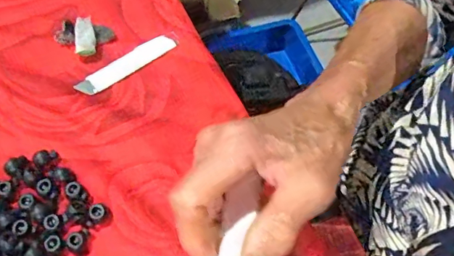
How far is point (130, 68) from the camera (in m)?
0.427
